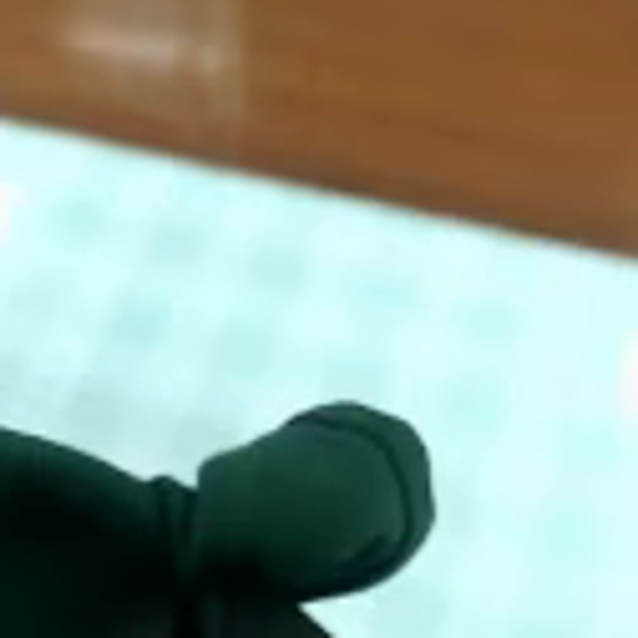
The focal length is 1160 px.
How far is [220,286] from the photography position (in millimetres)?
816

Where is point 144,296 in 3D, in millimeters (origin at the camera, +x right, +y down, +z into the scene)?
(-122, -16, 807)

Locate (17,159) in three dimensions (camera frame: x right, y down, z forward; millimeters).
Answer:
(-228, -122, 866)

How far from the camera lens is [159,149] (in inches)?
34.52

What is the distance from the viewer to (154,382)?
77.0 cm

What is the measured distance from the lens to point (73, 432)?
743mm

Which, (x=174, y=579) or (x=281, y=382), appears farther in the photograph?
(x=281, y=382)

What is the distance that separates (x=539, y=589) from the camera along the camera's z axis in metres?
0.70

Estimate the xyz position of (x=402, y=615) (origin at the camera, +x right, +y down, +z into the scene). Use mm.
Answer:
(49, 175, 690)

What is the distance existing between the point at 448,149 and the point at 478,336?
0.419 feet

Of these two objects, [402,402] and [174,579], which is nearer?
[174,579]

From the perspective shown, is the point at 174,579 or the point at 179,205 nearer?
the point at 174,579

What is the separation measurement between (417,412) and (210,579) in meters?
0.60

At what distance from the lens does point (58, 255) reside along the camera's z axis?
82.1cm

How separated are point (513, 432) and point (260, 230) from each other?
23.1cm

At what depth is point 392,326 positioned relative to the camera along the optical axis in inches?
31.68

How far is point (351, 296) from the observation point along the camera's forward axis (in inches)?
32.16

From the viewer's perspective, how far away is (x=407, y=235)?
2.783ft

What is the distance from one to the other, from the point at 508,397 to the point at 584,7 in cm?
24.5

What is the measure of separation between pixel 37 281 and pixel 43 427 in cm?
11.9

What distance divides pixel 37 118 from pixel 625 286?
1.476 feet
